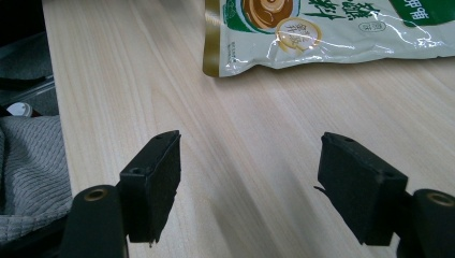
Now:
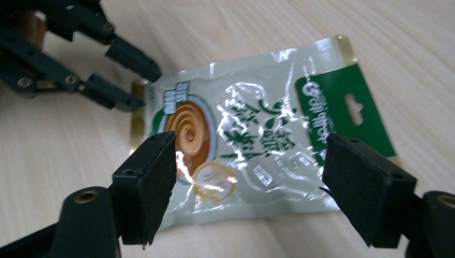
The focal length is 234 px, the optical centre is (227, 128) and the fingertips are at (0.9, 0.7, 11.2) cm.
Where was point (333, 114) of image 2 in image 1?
out of view
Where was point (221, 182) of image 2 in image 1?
[307, 32]
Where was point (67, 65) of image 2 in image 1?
out of view
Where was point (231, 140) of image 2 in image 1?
[313, 3]
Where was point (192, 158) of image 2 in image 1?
[274, 15]
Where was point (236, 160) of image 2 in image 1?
[320, 18]
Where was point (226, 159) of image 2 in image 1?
[310, 16]
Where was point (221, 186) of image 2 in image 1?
[307, 35]
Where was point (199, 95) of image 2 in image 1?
out of view
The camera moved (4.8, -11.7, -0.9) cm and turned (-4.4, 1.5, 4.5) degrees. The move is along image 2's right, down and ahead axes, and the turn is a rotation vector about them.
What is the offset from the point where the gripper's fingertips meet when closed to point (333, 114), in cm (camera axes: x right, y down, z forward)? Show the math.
In image 1: out of view, so can't triangulate
Estimated depth ≈ 17.5 cm
Right of the camera = (x - centre x) × depth / focal length = (333 - 227) × 17.5 / 234 = 7.9 cm
Down from the camera = (y - centre y) × depth / focal length = (114 - 128) × 17.5 / 234 = -1.0 cm
From the fingertips = (right, down, depth) - fingertips = (7.9, -1.0, 17.5) - (0.9, 0.7, 11.2) = (7.0, -1.7, 6.3) cm
Would the fingertips close on that exact spot? no
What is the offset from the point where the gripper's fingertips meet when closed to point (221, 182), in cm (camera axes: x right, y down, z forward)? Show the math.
In image 1: (307, 32)
Lens distortion: small
Without the rotation = (307, 32) rotated by (4.4, -1.5, -4.5) degrees = (294, 5)
Disparity in y = 5 - 182 = -177 px
Pixels from centre = 5 - 128 = -123 px
Depth = (focal length × move down - pixels from centre × move ahead) / disparity = (234 × (-11.7) - (-123) × (-0.9)) / (-177) = (-2737.8 - 110.7) / (-177) = -2848.5 / (-177) = 16.1 cm
Right of the camera = (x - centre x) × depth / focal length = (221 - 227) × 16.1 / 234 = -0.4 cm
Down from the camera = (y - centre y) × depth / focal length = (182 - 128) × 16.1 / 234 = 3.7 cm
From the fingertips = (right, down, depth) - fingertips = (-0.4, 3.7, 16.1) - (0.9, 0.7, 11.2) = (-1.3, 3.0, 4.9) cm
Would the fingertips close on that exact spot? no
